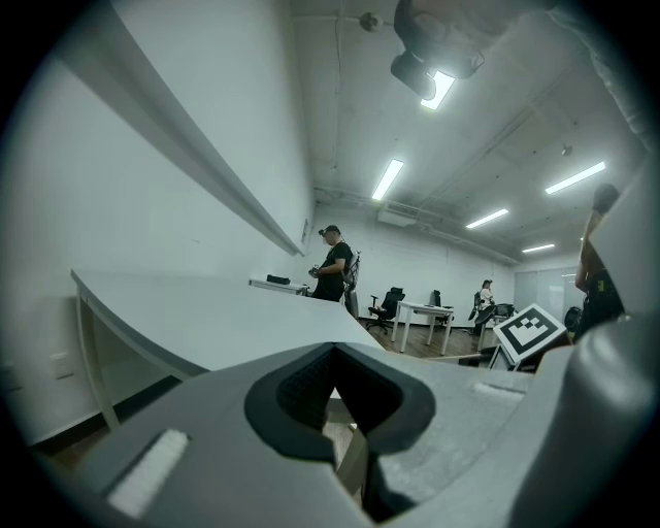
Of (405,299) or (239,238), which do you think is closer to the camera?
(239,238)

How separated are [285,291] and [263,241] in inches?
27.17

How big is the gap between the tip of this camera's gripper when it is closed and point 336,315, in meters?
0.635

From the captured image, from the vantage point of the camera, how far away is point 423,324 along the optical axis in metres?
3.898

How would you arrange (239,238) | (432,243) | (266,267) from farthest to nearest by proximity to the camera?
(432,243), (266,267), (239,238)

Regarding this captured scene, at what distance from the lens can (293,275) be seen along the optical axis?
3632 millimetres

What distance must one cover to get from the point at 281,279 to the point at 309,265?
7.255 feet

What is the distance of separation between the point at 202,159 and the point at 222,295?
32.72 inches

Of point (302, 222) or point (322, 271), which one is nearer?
point (322, 271)

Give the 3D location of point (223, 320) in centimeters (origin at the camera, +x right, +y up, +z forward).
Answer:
(-27.7, -14.0, 34.1)

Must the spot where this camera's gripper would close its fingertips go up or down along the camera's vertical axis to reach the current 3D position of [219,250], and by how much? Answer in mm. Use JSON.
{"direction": "up", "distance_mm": 172}

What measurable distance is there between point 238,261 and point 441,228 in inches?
197.30

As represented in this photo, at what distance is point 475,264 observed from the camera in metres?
4.189

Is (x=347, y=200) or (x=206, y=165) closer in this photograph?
(x=206, y=165)

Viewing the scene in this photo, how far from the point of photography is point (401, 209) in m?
3.635

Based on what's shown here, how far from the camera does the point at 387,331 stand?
2.984m

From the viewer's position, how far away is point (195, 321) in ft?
0.909

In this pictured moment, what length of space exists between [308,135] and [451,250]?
16.154ft

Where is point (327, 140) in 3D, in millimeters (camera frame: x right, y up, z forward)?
(-69, 2055, 2160)

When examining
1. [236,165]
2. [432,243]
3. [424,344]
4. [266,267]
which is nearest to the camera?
[236,165]

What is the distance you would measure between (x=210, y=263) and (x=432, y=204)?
15.475ft

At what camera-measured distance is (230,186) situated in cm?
99.4

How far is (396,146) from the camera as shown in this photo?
2.187 m

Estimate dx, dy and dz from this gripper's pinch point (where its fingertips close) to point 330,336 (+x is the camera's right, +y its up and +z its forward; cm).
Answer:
(-1.1, -14.6, 30.4)

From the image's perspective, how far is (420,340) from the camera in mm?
2630

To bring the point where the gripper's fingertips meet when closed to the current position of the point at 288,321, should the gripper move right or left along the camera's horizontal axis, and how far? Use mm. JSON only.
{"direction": "left", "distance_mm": 148}

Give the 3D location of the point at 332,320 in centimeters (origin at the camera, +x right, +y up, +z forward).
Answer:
(0.4, -21.9, 60.4)
